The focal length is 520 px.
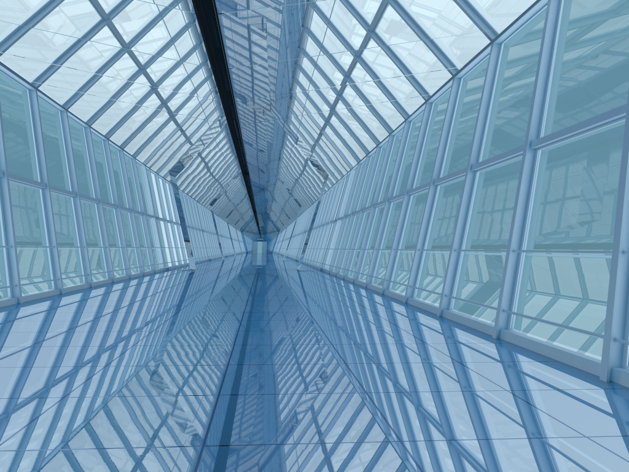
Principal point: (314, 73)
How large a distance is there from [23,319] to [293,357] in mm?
4530

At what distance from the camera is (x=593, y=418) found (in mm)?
3093

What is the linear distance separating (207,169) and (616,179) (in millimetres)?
32246

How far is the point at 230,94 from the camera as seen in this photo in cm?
978

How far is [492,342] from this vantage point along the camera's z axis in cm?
563

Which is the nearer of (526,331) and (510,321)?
(510,321)

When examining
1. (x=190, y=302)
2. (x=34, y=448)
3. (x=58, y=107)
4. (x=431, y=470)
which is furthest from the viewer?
(x=58, y=107)

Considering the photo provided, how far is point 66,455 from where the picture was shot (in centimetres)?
247

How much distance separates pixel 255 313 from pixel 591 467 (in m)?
6.19

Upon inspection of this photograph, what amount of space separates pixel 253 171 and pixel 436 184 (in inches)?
393

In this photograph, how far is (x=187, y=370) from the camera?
4.20m

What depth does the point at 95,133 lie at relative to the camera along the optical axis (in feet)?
55.2

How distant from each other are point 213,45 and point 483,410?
5.53 m

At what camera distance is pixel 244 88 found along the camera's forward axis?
29.9ft

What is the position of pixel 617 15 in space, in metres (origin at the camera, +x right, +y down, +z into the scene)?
(26.44, -5.07, 45.36)

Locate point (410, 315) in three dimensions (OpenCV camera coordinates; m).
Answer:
(1.45, 3.63, 7.82)

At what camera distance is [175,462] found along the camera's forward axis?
241 centimetres

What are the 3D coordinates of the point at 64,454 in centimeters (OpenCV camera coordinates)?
(-120, 182, 249)

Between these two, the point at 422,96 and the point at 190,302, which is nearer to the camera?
the point at 190,302

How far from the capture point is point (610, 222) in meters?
36.5

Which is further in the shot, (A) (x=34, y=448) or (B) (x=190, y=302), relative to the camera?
(B) (x=190, y=302)

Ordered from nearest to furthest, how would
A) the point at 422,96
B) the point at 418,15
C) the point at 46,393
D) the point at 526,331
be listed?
the point at 46,393 < the point at 418,15 < the point at 422,96 < the point at 526,331

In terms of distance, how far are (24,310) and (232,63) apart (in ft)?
16.4
